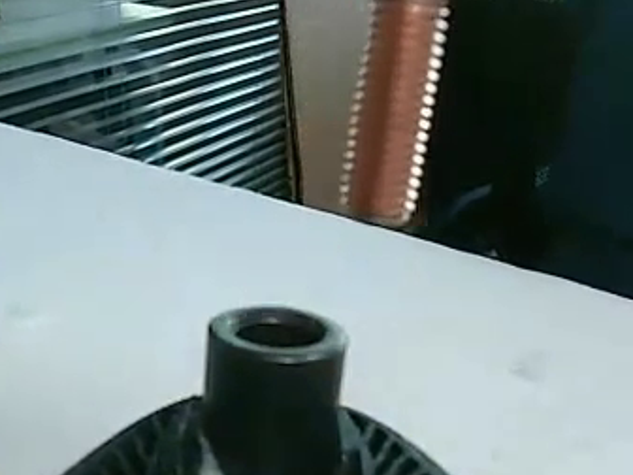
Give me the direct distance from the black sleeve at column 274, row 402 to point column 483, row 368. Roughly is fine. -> around 29 cm
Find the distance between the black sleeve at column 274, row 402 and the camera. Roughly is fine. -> around 12 cm
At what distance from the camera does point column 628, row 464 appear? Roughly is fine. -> around 34 cm
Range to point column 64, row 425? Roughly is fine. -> around 34 cm
